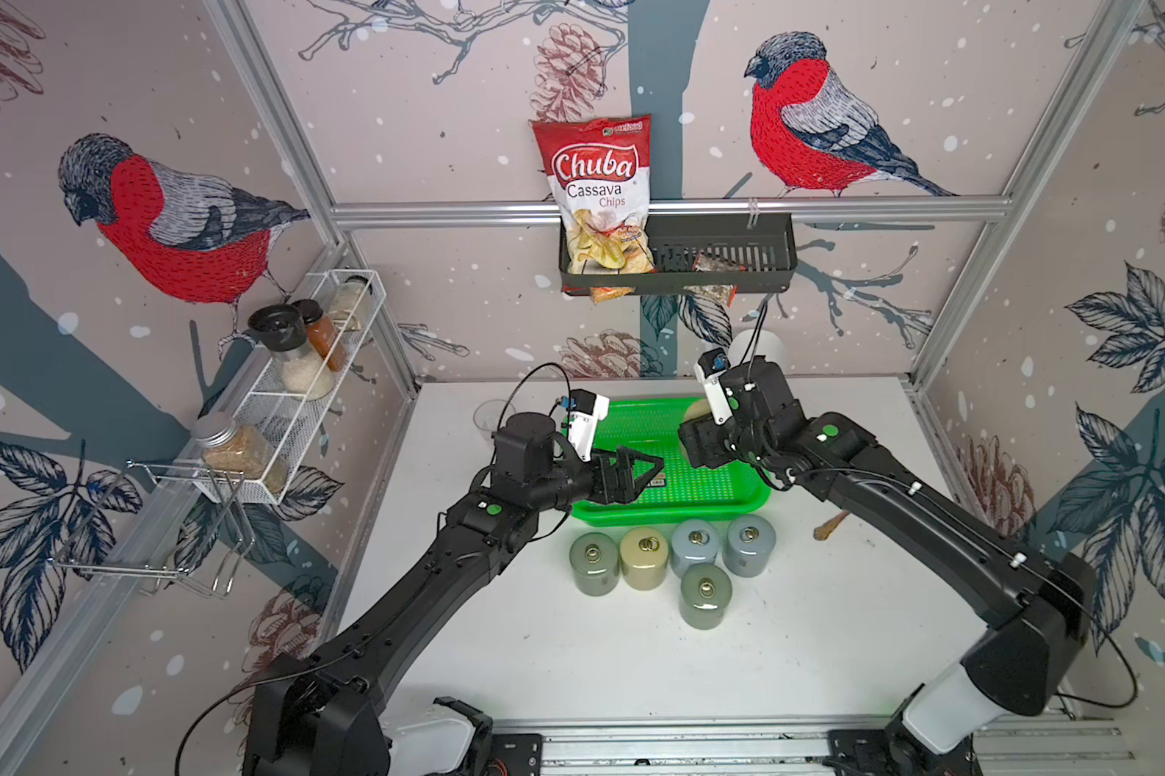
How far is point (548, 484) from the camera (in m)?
0.647
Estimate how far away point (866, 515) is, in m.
0.514
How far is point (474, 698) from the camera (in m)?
0.802
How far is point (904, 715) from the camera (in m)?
0.641
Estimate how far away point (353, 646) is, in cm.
43.4
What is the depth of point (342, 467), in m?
1.005
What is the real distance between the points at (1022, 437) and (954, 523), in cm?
62.4
